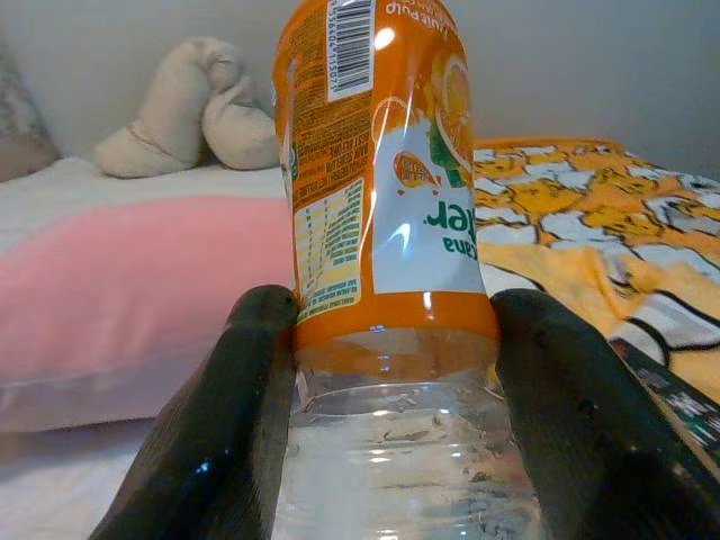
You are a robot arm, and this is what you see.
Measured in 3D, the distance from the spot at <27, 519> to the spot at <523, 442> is 32.5 cm.
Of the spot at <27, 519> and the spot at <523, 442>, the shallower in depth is the spot at <523, 442>.
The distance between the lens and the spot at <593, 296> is 43.3 cm.
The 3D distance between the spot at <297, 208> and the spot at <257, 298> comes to 2.4 cm.
